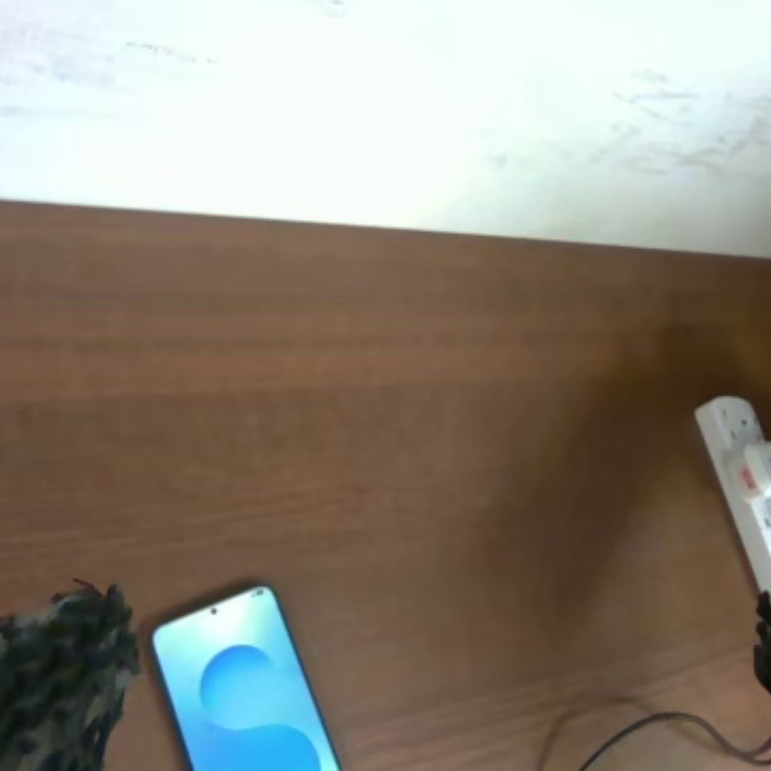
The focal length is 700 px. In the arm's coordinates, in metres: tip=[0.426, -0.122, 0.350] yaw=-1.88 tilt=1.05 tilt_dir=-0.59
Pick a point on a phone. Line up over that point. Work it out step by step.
Phone: at (247, 714)
Spot straight below the gripper: (173, 747)
Error right in the image ≈ 0.035 m
Error up in the image ≈ 0.019 m
Image right, in the arm's axes = (cos(yaw), sin(yaw)) = (cos(-1.88), sin(-1.88)) = (-0.304, -0.953)
Image up, in the arm's axes = (-sin(yaw), cos(yaw)) = (0.953, -0.304)
Move = error right × image right + error up × image up = 0.035 × (-0.304, -0.953) + 0.019 × (0.953, -0.304) = (0.007, -0.039) m
Target = tip + move = (0.426, -0.122) + (0.007, -0.039) = (0.433, -0.161) m
Length of the move = √(0.007² + (-0.039)²) = 0.040 m
Lined up to begin with (within 0.02 m)? 0.040 ≥ 0.02, so no
